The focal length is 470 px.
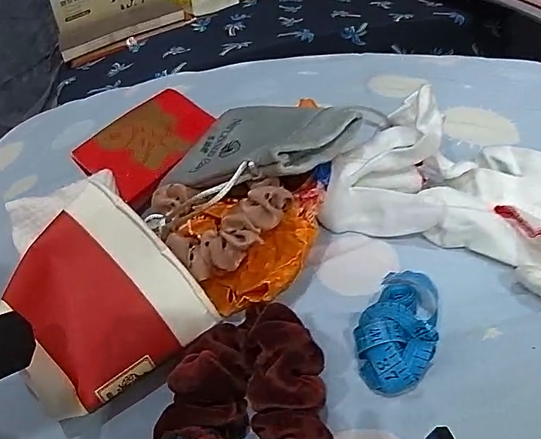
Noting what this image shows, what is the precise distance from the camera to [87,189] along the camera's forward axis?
0.667 feet

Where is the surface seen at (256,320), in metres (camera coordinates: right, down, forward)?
(-0.006, 0.039, 0.177)

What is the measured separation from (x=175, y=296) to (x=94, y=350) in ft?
0.134

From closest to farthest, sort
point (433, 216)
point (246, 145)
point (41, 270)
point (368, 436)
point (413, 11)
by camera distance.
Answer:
point (368, 436) < point (41, 270) < point (433, 216) < point (246, 145) < point (413, 11)

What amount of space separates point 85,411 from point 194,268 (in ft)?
0.250

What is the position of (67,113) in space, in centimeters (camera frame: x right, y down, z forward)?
(-22.7, -12.9, 48.6)

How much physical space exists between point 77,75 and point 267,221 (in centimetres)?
58.9

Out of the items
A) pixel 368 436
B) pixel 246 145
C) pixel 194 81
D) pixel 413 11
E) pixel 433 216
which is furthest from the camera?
pixel 413 11

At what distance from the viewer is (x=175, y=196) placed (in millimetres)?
238

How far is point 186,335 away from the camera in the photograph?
0.187m

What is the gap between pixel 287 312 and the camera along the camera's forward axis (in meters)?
0.180

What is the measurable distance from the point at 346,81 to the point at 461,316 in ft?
0.851

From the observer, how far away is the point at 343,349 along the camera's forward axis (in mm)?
187

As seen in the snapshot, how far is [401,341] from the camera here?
169 millimetres

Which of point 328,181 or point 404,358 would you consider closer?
point 404,358

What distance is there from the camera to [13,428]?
0.182m

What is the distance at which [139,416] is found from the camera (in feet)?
0.582

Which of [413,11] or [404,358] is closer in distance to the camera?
[404,358]

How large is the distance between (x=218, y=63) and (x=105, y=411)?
19.34 inches

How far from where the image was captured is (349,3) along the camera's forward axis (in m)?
0.762

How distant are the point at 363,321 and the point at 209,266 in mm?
69

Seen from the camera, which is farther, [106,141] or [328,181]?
[106,141]

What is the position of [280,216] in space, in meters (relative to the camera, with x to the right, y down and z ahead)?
(0.004, -0.001, 0.202)
